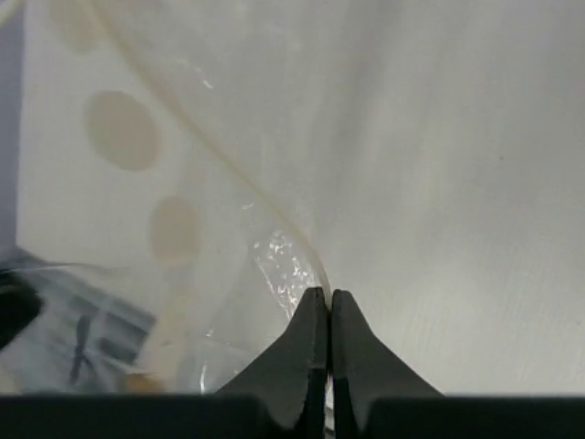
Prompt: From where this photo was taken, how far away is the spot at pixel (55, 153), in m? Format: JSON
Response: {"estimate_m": 0.599}

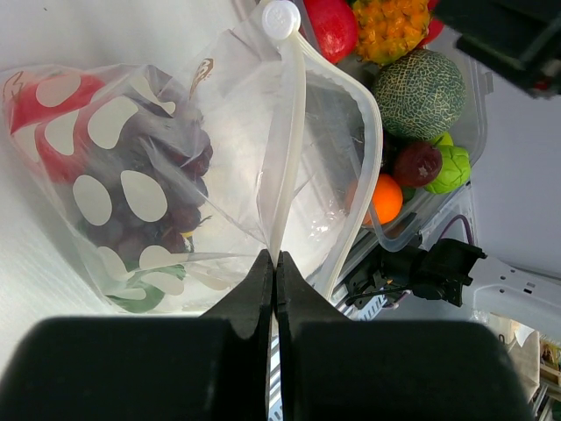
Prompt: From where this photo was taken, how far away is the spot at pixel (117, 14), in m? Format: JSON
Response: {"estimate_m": 0.293}

